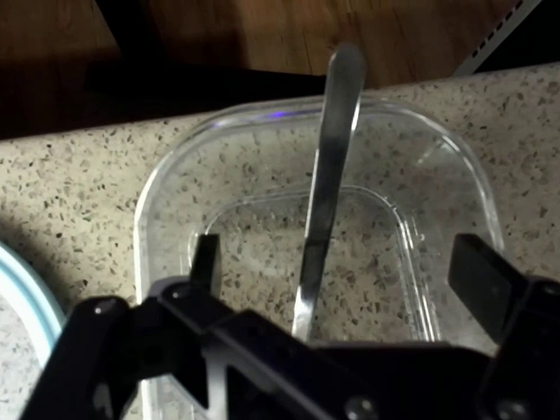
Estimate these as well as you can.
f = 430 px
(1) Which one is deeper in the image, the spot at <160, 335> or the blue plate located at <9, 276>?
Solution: blue plate located at <9, 276>
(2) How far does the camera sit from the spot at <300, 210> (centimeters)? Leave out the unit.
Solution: 21
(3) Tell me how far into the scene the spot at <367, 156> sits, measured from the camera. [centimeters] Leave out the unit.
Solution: 22
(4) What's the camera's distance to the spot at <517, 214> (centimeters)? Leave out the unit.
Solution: 22
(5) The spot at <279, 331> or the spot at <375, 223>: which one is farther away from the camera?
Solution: spot at <375, 223>
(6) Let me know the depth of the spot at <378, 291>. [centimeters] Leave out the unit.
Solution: 21
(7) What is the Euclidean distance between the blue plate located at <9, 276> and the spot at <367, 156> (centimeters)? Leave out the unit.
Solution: 18
